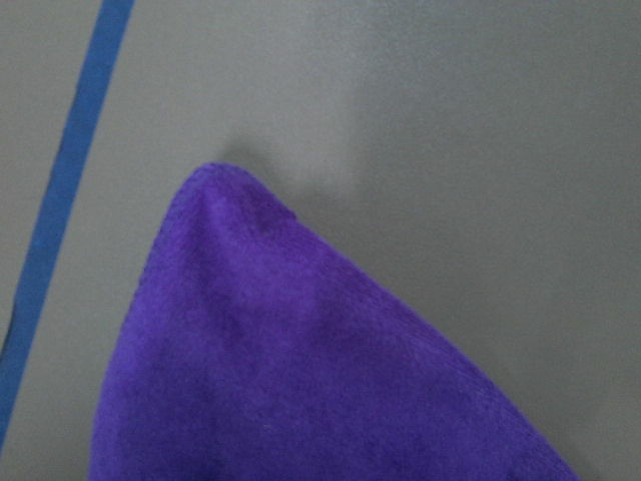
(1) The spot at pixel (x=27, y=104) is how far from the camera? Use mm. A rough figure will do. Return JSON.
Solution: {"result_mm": 147}
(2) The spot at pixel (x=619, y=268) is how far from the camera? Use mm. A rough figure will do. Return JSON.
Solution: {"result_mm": 145}
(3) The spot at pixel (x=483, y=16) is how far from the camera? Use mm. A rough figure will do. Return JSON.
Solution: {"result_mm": 144}
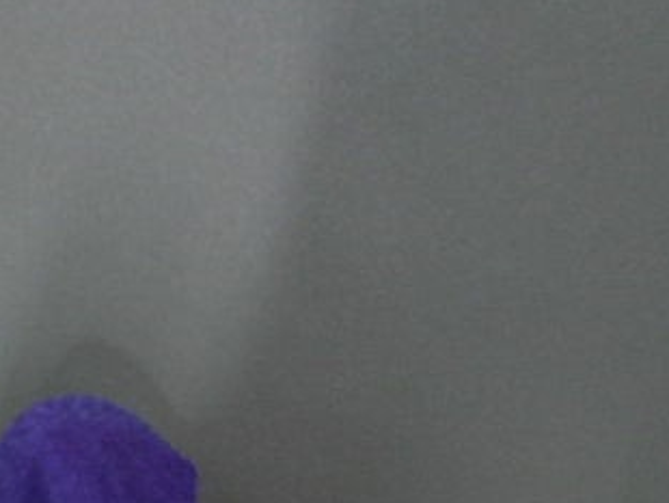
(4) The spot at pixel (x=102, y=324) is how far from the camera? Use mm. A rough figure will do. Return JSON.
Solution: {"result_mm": 175}
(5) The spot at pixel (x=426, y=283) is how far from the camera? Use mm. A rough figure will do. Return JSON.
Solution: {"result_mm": 180}
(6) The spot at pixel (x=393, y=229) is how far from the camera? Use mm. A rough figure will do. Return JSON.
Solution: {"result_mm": 179}
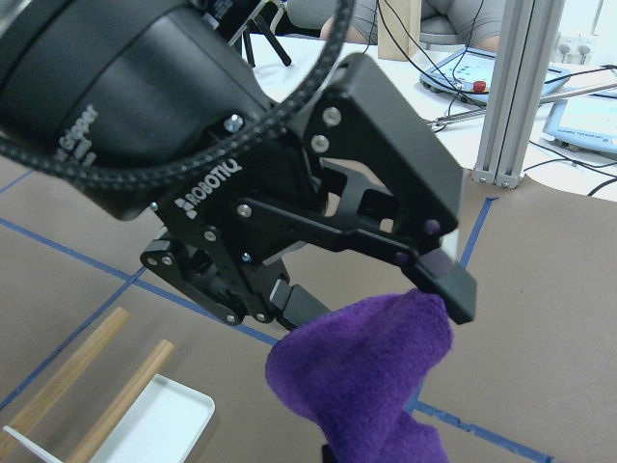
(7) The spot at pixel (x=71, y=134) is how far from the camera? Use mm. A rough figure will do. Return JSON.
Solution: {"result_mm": 133}
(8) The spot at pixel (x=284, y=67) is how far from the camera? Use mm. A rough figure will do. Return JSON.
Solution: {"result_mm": 1339}
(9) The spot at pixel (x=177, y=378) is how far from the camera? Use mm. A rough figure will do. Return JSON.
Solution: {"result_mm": 499}
